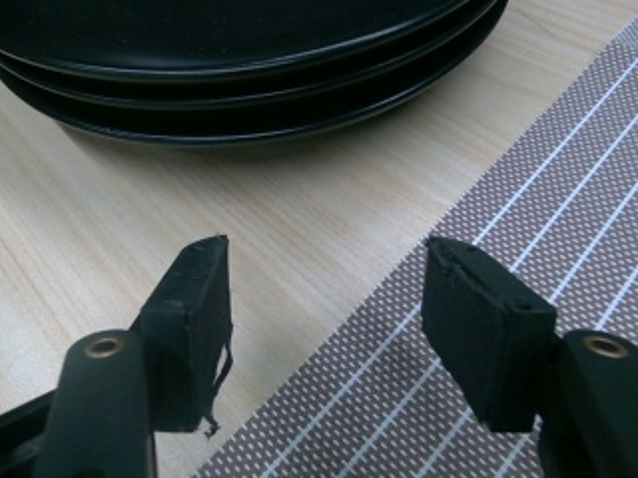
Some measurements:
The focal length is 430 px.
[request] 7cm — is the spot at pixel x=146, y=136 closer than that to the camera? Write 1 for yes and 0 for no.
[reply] 0
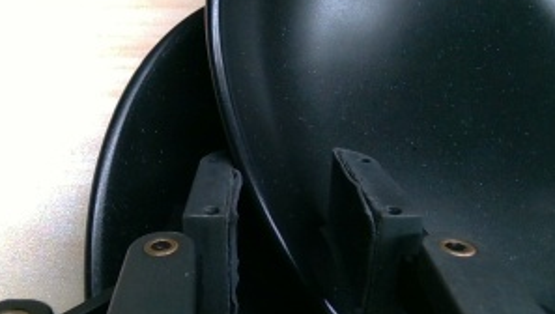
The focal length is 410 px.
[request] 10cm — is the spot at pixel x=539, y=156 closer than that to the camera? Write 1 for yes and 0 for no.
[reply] 0
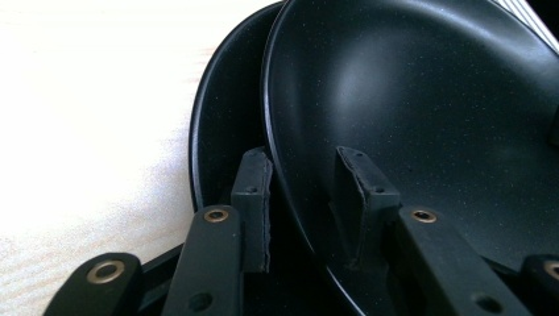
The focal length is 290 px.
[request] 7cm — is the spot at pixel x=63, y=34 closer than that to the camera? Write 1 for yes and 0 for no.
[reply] 0
